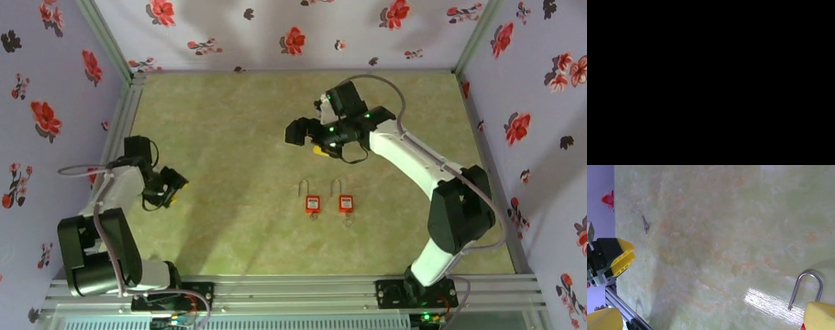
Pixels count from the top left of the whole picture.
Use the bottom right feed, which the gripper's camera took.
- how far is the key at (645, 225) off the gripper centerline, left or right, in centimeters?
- Left by 15.8 centimeters
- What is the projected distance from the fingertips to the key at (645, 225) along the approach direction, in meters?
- Roughly 0.356 meters
